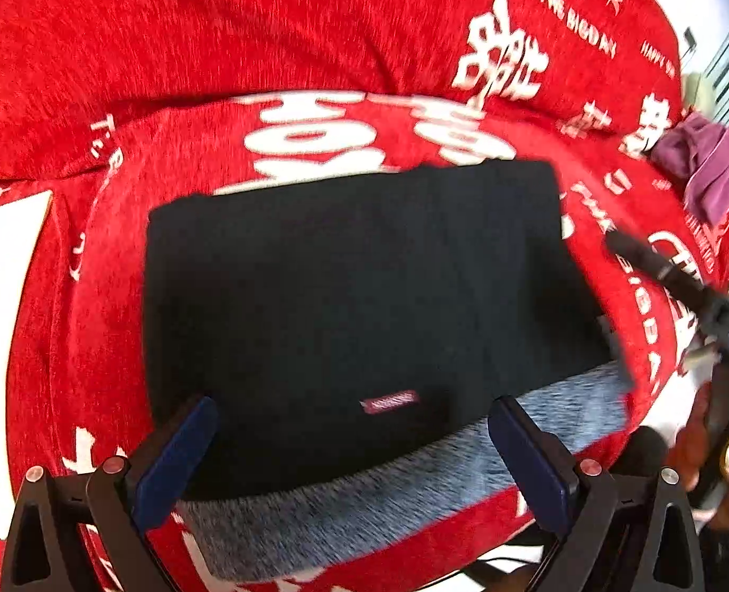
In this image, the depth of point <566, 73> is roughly 411 millimetres.
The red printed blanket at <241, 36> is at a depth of 251 millimetres.
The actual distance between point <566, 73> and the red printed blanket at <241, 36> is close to 550 millimetres.
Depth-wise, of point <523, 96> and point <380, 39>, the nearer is point <380, 39>.
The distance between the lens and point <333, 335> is 143 millimetres.
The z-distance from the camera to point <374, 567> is 154 millimetres.
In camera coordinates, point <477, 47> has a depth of 342 millimetres.
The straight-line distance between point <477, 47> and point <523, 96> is 147 millimetres.
